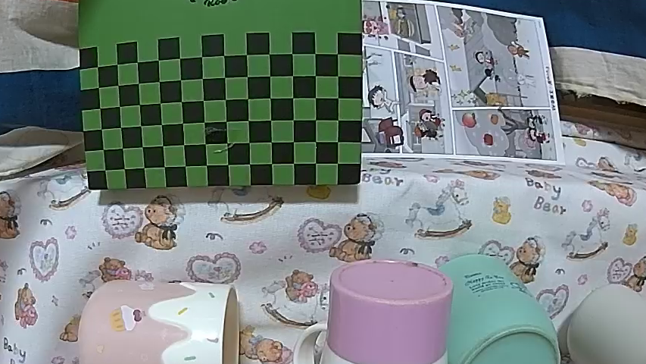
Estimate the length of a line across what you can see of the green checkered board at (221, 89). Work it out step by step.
Physical size: about 9.3 cm
Opposite edges: (220, 33), (223, 186)
Apparent size = sqrt((223 - 220)^2 + (186 - 33)^2) = 153 px
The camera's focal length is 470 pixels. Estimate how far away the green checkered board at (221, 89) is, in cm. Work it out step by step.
Distance = focal length * physical size / apparent size = 470 * 9.3 / 153 = 28.6 cm
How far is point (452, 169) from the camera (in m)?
0.328
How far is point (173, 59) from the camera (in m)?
0.255
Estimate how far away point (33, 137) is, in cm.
34.7
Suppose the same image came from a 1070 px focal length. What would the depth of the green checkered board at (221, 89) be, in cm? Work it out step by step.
Distance = focal length * physical size / apparent size = 1070 * 9.3 / 153 = 65.0 cm
